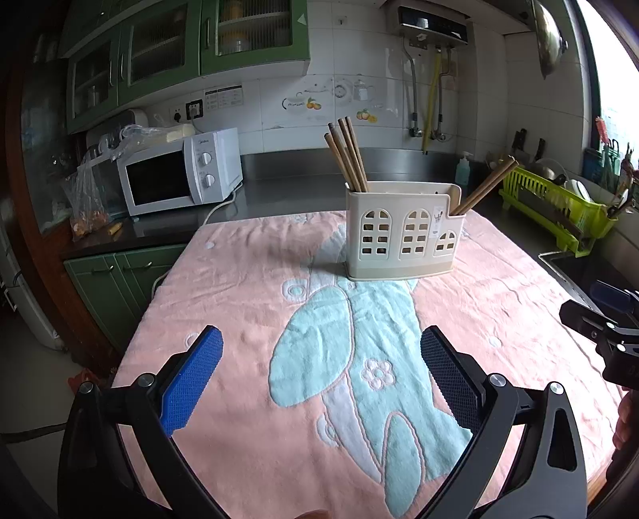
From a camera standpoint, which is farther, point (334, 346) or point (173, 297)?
point (173, 297)

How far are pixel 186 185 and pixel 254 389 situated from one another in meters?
0.740

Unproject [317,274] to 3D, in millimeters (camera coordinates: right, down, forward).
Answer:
(-7, 26, 410)

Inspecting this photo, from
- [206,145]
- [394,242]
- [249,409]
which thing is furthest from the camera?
[206,145]

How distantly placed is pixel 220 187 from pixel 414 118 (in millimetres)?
927

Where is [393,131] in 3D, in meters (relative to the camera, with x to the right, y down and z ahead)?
(0.345, -0.608, 1.038)

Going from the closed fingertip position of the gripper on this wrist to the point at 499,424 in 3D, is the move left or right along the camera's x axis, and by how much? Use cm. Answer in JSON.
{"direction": "right", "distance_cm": 4.9}

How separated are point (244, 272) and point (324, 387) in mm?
254

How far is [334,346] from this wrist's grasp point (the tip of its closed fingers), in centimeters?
16.9

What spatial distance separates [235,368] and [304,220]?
41.3 cm

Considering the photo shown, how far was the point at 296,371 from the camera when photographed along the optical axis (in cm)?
25.3

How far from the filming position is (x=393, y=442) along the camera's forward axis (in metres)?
0.178

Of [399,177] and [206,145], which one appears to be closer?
[206,145]

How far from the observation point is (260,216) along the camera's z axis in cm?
66.0

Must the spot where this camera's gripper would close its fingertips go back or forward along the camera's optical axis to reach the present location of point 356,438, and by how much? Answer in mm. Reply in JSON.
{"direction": "forward", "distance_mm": 55}

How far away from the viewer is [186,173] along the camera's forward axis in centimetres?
68.8

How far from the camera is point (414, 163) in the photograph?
1108 mm

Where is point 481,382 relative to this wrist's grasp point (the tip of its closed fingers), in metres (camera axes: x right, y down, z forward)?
(0.055, 0.008, -0.067)

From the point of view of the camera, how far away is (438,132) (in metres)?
1.012

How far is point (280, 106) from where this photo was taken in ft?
3.059

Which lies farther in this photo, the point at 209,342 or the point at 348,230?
the point at 348,230

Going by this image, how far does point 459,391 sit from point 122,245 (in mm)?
915

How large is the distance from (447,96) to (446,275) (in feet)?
3.544

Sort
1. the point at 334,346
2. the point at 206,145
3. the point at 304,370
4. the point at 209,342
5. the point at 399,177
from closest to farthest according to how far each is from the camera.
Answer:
the point at 209,342, the point at 304,370, the point at 334,346, the point at 206,145, the point at 399,177

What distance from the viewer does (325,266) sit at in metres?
0.428

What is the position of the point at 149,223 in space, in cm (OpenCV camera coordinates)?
(-61.2, -12.5, 71.4)

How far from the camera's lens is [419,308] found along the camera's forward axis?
0.330 meters
